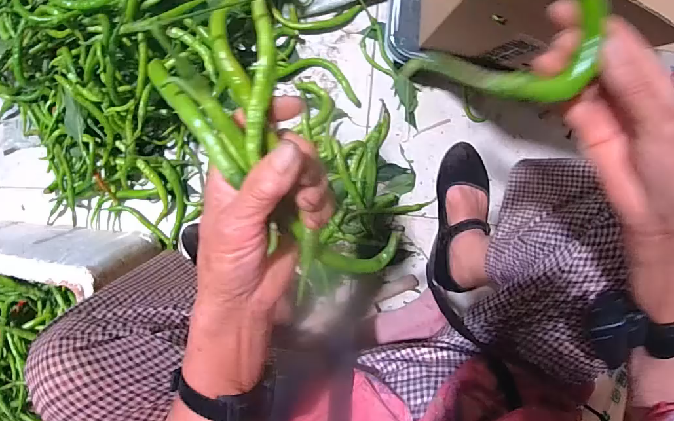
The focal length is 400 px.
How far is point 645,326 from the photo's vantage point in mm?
220

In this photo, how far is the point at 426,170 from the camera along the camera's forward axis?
65.4 cm

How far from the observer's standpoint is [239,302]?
0.252m

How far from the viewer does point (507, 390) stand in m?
0.322

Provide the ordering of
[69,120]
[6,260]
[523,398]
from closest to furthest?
1. [523,398]
2. [6,260]
3. [69,120]

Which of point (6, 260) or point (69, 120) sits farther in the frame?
point (69, 120)

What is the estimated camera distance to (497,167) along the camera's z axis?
2.113 feet

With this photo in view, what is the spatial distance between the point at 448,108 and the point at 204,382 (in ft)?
1.829

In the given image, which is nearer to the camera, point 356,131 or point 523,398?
point 523,398

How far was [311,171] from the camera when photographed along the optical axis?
0.764 feet

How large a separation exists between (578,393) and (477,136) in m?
0.437

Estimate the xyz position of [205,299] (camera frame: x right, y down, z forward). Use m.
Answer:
(-0.085, 0.057, 0.247)

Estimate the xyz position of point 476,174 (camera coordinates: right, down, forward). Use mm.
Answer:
(225, -61, 622)

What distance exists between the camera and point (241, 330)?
262 mm

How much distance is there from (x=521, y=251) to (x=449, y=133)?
0.271 m

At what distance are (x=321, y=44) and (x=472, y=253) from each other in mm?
405

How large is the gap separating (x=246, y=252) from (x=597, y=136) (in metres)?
0.227

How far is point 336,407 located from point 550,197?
1.080ft

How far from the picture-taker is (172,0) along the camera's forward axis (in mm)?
449

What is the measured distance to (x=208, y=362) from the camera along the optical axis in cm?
25.8

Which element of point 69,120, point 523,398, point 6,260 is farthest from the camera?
point 69,120

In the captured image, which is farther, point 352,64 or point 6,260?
point 352,64

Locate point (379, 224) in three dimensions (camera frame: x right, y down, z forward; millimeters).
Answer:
(69, 22, 655)
